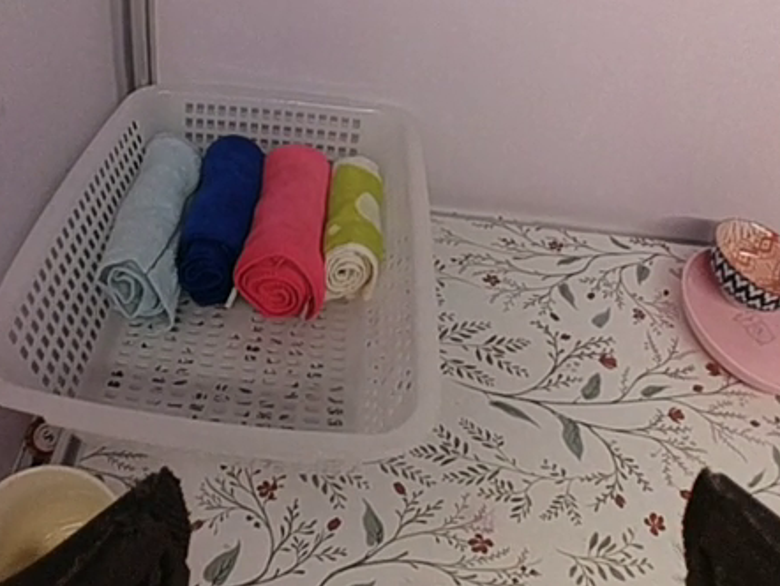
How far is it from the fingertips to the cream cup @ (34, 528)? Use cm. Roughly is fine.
30 centimeters
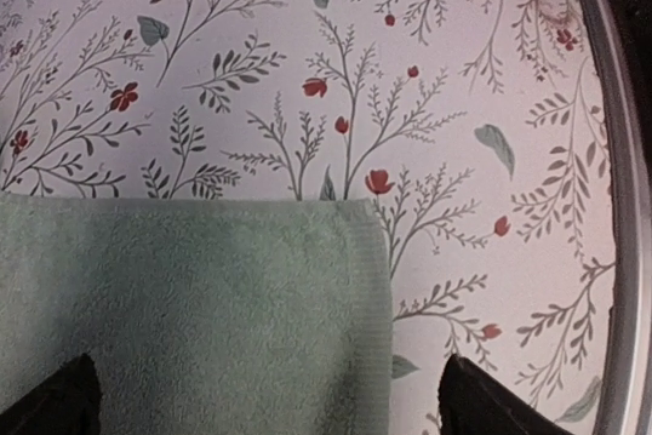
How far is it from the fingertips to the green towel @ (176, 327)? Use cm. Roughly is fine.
8 centimeters
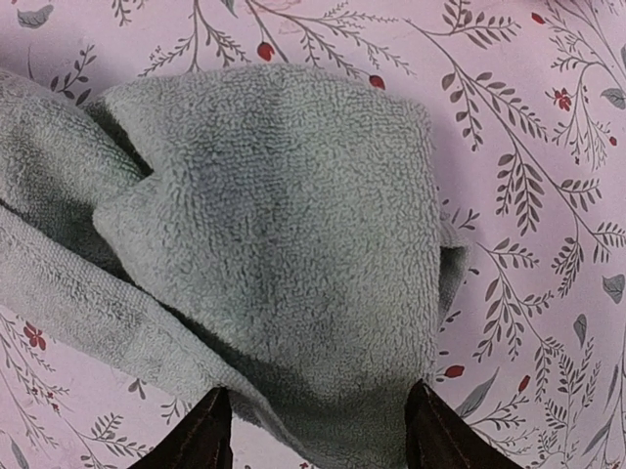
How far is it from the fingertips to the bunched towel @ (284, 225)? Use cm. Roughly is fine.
6 centimeters
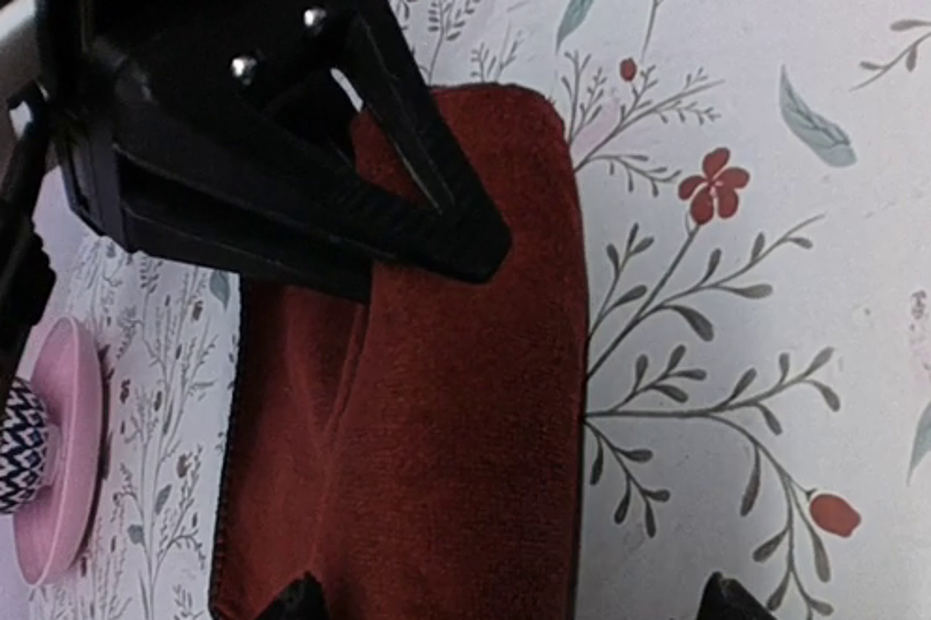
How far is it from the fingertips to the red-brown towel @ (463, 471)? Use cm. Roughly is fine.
3 centimeters
